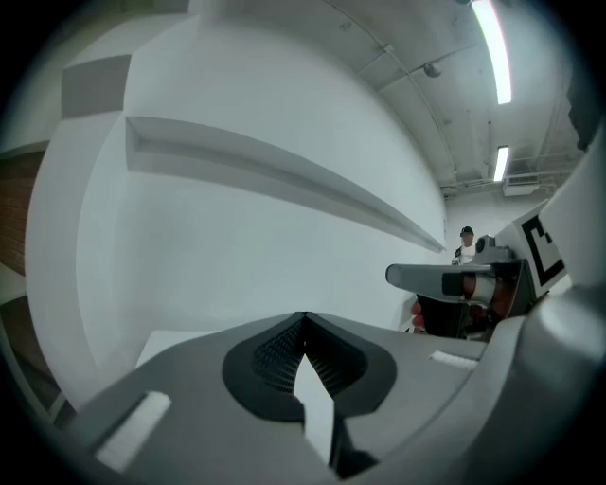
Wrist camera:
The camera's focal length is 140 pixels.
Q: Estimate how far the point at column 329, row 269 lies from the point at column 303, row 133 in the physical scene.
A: about 0.64 m
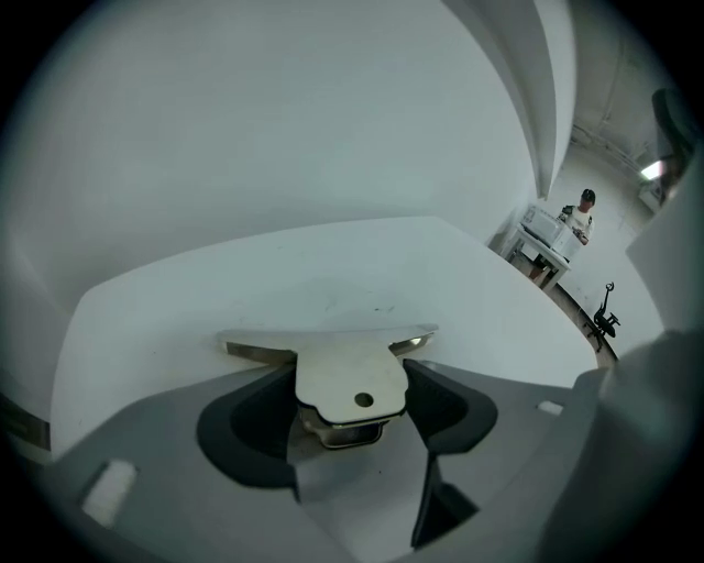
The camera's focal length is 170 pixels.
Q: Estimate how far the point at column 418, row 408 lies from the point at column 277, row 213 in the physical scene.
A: about 0.30 m
